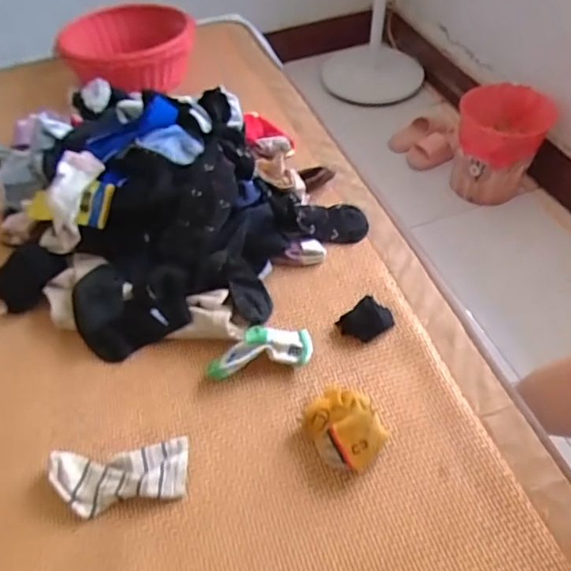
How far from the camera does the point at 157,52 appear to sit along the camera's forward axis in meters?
0.973

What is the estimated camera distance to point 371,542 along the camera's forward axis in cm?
52.7

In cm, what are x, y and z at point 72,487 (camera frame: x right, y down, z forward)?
(-23.3, 22.1, 56.5)

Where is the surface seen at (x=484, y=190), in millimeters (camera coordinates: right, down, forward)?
(548, -262, 1424)

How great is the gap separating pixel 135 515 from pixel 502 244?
113.8cm

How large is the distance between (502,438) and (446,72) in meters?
1.556

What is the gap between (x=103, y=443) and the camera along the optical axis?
0.608m

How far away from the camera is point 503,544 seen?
51.5 cm

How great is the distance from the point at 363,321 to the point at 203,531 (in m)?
0.308

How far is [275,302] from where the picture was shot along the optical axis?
2.390ft

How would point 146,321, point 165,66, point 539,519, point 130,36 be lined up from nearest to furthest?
point 539,519 < point 146,321 < point 165,66 < point 130,36

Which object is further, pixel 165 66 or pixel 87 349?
pixel 165 66

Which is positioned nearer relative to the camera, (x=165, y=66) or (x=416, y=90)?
(x=165, y=66)

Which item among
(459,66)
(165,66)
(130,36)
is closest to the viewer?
(165,66)

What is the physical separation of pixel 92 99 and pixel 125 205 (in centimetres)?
32.6

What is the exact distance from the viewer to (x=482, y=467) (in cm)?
55.8

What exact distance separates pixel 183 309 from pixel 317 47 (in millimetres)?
1632

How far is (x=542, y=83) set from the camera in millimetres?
1332

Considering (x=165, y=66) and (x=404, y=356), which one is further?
(x=165, y=66)

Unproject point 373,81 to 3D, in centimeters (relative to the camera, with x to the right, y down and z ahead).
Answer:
(31.3, -72.5, 183.0)

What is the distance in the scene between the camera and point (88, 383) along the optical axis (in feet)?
2.161

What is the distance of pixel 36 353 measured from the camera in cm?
69.2

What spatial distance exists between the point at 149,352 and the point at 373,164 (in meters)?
1.303
